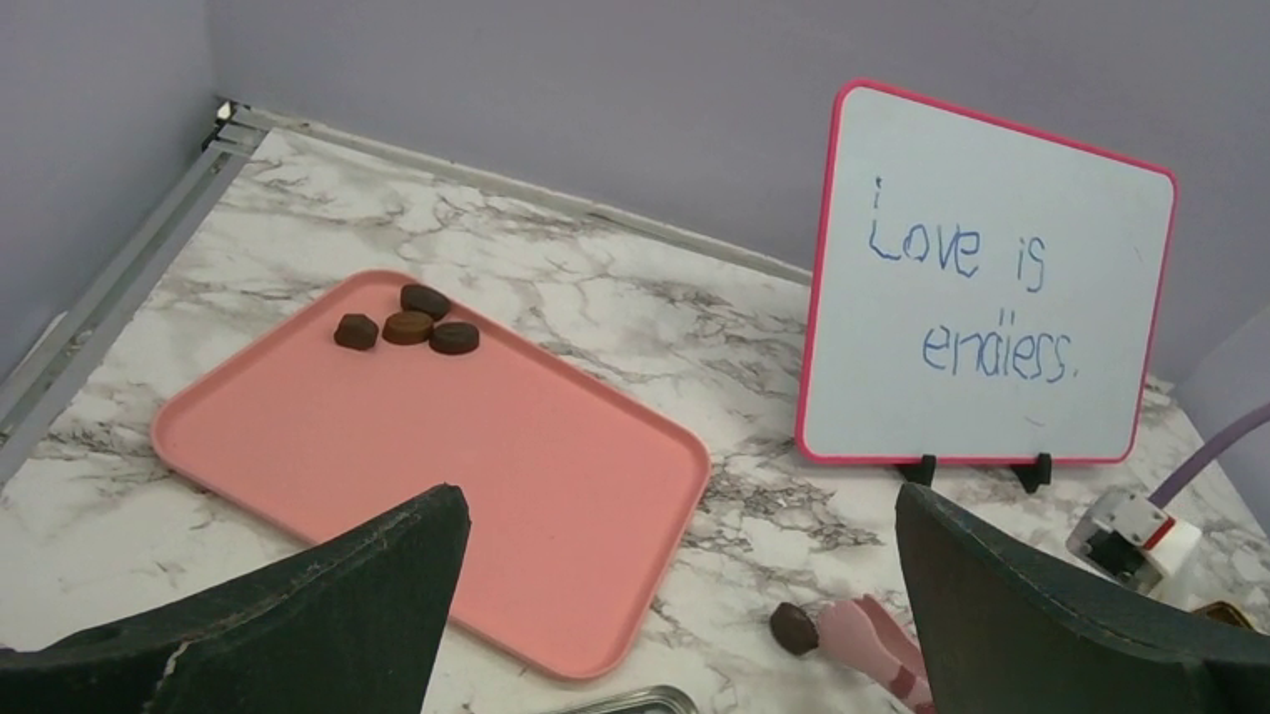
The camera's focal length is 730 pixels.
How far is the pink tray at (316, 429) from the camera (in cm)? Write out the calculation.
Actual size ≈ 31.1 cm
Edge pixels: (246, 349), (663, 574)
Apparent size = √((663 − 246)² + (574 − 349)²) = 474 px
Distance = focal length × actual size ÷ apparent size = 730 × 31.1 ÷ 474 = 47.9 cm
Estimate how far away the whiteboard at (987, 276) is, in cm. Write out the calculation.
Actual size ≈ 29.6 cm
Edge pixels: (962, 461), (1009, 124)
Apparent size = √((1009 − 962)² + (461 − 124)²) = 340 px
Distance = focal length × actual size ÷ apparent size = 730 × 29.6 ÷ 340 = 63.6 cm
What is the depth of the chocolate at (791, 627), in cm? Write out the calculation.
Actual size ≈ 3.6 cm
Edge pixels: (774, 610), (813, 649)
Apparent size = √((813 − 774)² + (649 − 610)²) = 55 px
Distance = focal length × actual size ÷ apparent size = 730 × 3.6 ÷ 55 = 47.8 cm
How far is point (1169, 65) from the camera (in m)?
0.688
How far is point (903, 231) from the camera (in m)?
0.587
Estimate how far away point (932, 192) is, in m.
0.593
